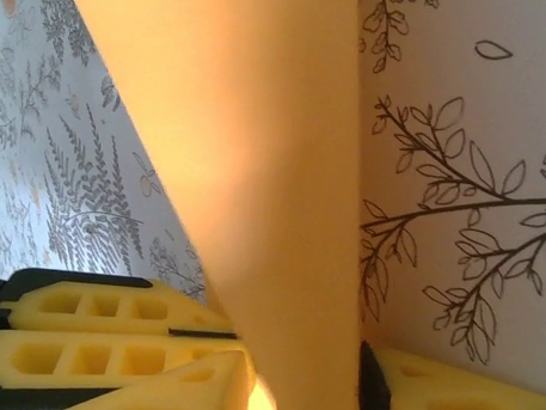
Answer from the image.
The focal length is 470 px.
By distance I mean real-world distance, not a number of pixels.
Input: Next, the distance between the spot at pixel <11, 361> and the spot at pixel <520, 68>. No need to be exact. Spell it out.
Output: Twelve centimetres
Input: Which sits closer to the camera, the spot at pixel <517, 244> or the spot at pixel <11, 361>, in this frame?
Output: The spot at pixel <517, 244>
Input: Tell me: the spot at pixel <520, 68> or the spot at pixel <184, 40>, which is nearer the camera?
Output: The spot at pixel <520, 68>
Input: I want to know how far the spot at pixel <184, 40> is from the spot at pixel <267, 244>. No need to be exact. Spell it out.
Output: Four centimetres
Input: Which has the larger distance to the camera, the spot at pixel <209, 319> or the spot at pixel <267, 244>?
Output: The spot at pixel <209, 319>
Input: Estimate the camera's range to the spot at pixel <257, 66>. No need to be exact. Spell it out.
Output: Eight centimetres
